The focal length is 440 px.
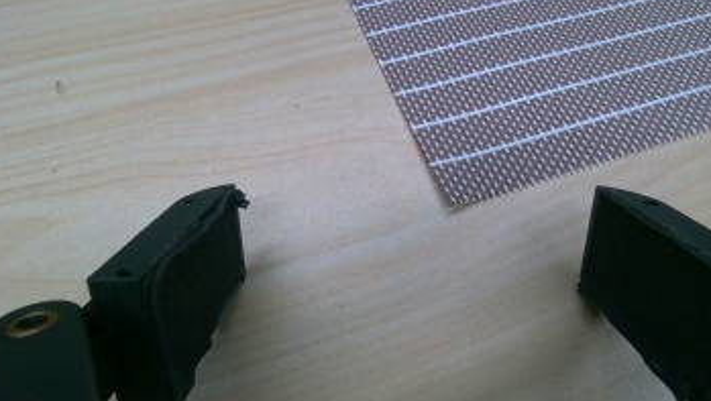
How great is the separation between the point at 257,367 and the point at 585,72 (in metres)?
0.118

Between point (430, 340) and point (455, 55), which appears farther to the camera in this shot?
point (455, 55)

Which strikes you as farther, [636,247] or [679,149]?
[679,149]

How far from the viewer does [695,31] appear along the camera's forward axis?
0.130 metres

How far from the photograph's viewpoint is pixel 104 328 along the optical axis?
2.43 inches

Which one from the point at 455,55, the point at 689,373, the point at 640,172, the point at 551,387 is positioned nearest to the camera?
the point at 689,373

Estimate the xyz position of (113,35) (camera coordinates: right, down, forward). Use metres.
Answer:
(-0.076, -0.052, 0.141)

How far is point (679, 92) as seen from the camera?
12.0 centimetres

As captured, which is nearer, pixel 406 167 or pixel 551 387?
pixel 551 387

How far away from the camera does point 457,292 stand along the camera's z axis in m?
0.098

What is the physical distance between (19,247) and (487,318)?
110mm

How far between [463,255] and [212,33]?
103 millimetres

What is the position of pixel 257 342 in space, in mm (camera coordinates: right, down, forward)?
(-21, 30, 95)

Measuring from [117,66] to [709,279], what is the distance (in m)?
0.151

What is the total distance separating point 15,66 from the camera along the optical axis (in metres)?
0.137

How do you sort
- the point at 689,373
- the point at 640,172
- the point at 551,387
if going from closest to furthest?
the point at 689,373 < the point at 551,387 < the point at 640,172

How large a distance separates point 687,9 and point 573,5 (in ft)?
0.120

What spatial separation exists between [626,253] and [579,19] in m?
0.093

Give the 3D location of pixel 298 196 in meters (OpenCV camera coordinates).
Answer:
(-0.014, -0.001, 0.111)

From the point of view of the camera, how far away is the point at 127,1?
0.488 ft

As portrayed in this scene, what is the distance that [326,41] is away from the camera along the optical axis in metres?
0.135

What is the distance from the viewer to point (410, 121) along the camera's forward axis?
0.119m

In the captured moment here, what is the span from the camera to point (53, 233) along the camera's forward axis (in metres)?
0.110
